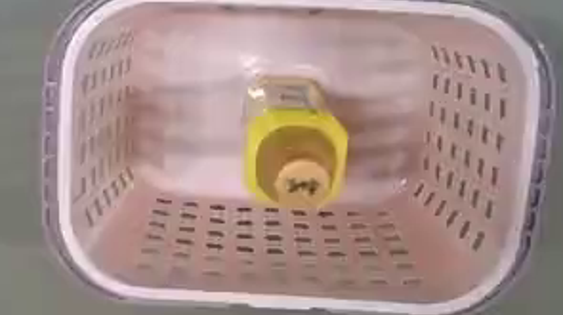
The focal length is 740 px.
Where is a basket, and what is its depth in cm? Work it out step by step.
Pixel: (84, 231)
Edge pixels: (43, 134), (546, 163)
Span in the image = sqrt((546 - 43)^2 + (163 - 134)^2) = 504 px
Physical span: about 30.0 cm
Depth = focal length * physical span / span in the image = 740 * 30.0 / 504 = 44.0 cm
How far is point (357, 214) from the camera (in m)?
0.60
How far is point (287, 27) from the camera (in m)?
0.59
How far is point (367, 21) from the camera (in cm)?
58.8
